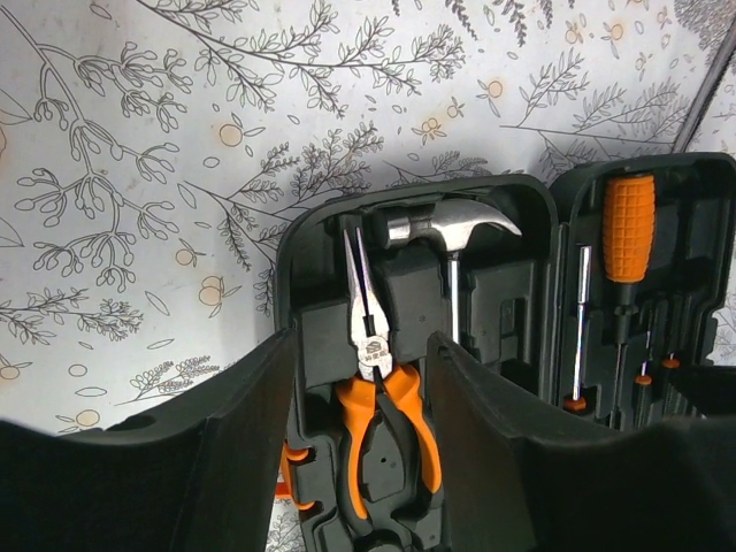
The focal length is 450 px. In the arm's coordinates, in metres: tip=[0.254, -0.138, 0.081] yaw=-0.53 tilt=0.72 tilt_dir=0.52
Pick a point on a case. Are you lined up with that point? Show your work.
Case: at (518, 281)
Spot straight below the gripper: (318, 301)
Gap right in the picture ≈ 0.106 m
Gap up in the picture ≈ -0.003 m
Picture right, in the arm's axes = (cos(yaw), sin(yaw)) = (cos(-0.53), sin(-0.53)) = (0.863, -0.506)
Picture up, in the arm's axes = (-sin(yaw), cos(yaw)) = (0.506, 0.863)
Move = gap right × picture right + gap up × picture up = 0.106 × (0.863, -0.506) + (-0.003) × (0.506, 0.863) = (0.090, -0.056) m
Goal = tip + move = (0.254, -0.138) + (0.090, -0.056) = (0.344, -0.194) m
Distance to move = √(0.090² + (-0.056)²) = 0.106 m
Lined up (within 0.02 m)? 0.106 ≥ 0.02, so no
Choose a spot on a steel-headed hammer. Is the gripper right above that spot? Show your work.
Steel-headed hammer: at (449, 221)
Spot straight below the gripper: (318, 301)
Gap right in the picture ≈ 0.063 m
Gap up in the picture ≈ 0.030 m
Picture right, in the arm's axes = (cos(yaw), sin(yaw)) = (cos(-0.53), sin(-0.53)) = (0.863, -0.506)
Picture up, in the arm's axes = (-sin(yaw), cos(yaw)) = (0.506, 0.863)
Move = gap right × picture right + gap up × picture up = 0.063 × (0.863, -0.506) + 0.030 × (0.506, 0.863) = (0.070, -0.006) m
Goal = tip + move = (0.254, -0.138) + (0.070, -0.006) = (0.324, -0.144) m
Distance to move = √(0.070² + (-0.006)²) = 0.070 m
Lined up (within 0.02 m)? 0.070 ≥ 0.02, so no
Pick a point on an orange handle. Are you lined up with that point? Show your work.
Orange handle: at (629, 194)
Spot straight below the gripper: (318, 301)
Gap right in the picture ≈ 0.181 m
Gap up in the picture ≈ 0.039 m
Picture right, in the arm's axes = (cos(yaw), sin(yaw)) = (cos(-0.53), sin(-0.53)) = (0.863, -0.506)
Picture up, in the arm's axes = (-sin(yaw), cos(yaw)) = (0.506, 0.863)
Move = gap right × picture right + gap up × picture up = 0.181 × (0.863, -0.506) + 0.039 × (0.506, 0.863) = (0.176, -0.058) m
Goal = tip + move = (0.254, -0.138) + (0.176, -0.058) = (0.430, -0.196) m
Distance to move = √(0.176² + (-0.058)²) = 0.185 m
Lined up (within 0.02 m)? 0.185 ≥ 0.02, so no
